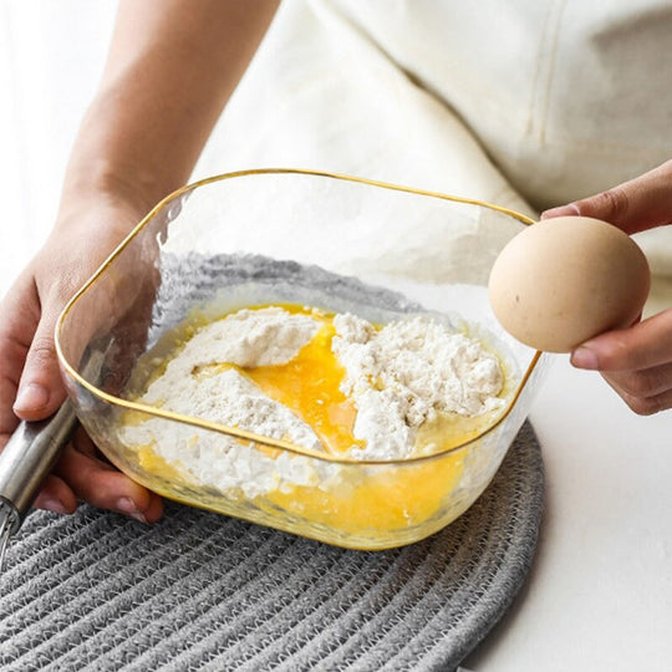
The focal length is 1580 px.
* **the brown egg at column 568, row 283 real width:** 44 mm
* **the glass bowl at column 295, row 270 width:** 202 mm
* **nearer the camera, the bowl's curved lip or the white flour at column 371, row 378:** the bowl's curved lip
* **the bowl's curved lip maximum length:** 167 mm
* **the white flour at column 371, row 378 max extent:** 146 mm
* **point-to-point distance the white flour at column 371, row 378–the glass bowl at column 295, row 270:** 103 mm
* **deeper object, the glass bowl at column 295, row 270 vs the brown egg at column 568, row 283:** the glass bowl
